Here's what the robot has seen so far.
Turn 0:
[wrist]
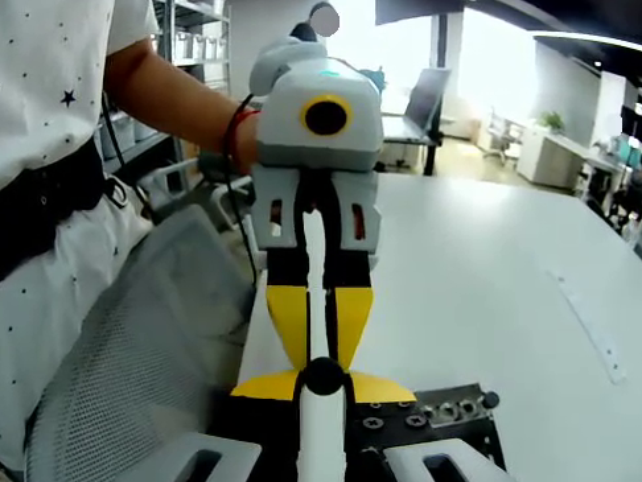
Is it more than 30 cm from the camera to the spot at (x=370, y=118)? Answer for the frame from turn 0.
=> Nope
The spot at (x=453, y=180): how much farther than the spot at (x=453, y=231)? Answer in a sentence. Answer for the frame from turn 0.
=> Subtracting the depth of the spot at (x=453, y=231) from that of the spot at (x=453, y=180) gives 24.0 cm.
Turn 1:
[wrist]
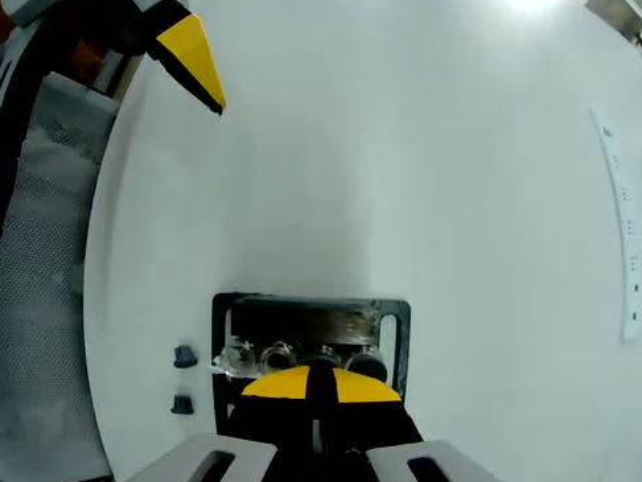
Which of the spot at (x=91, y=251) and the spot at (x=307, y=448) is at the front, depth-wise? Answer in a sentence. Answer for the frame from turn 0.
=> Comparing the spot at (x=91, y=251) and the spot at (x=307, y=448), the smaller distance from the camera belongs to the spot at (x=91, y=251).
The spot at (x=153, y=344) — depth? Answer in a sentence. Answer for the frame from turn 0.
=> The spot at (x=153, y=344) lies at roughly 24.4 cm from the camera.
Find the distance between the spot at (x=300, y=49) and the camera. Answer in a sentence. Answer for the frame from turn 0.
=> The spot at (x=300, y=49) lies at roughly 14.8 cm from the camera.
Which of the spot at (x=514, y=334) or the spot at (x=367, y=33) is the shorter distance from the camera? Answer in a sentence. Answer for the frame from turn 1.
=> Of the two, the spot at (x=514, y=334) and the spot at (x=367, y=33), the one nearest the camera is the spot at (x=514, y=334).
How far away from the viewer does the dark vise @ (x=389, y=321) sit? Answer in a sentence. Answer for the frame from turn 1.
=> Looking through the camera, the dark vise @ (x=389, y=321) is about 18.2 cm away.
